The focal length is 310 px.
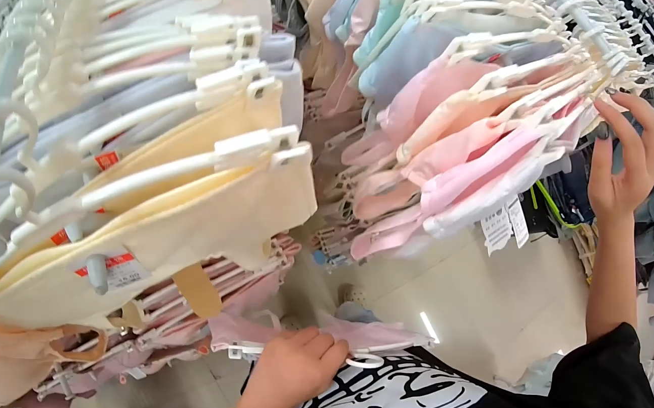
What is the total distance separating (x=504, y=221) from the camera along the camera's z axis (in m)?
0.314

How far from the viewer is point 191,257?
0.783ft

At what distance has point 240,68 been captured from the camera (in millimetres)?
146

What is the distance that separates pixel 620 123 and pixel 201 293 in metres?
0.364

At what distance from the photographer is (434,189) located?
199 mm

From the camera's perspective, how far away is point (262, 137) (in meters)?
0.135

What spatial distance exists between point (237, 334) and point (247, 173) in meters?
0.249

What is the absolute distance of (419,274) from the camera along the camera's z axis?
1.406 meters

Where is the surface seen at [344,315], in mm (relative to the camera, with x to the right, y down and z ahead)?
(46, 308, 820)

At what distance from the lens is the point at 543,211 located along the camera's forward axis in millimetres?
1143

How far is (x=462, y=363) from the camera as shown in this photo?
144.5 cm

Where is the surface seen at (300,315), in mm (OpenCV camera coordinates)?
(-112, 451, 1212)

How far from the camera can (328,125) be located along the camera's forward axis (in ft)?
1.928

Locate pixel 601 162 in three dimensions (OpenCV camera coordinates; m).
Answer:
(0.210, -0.037, 0.170)
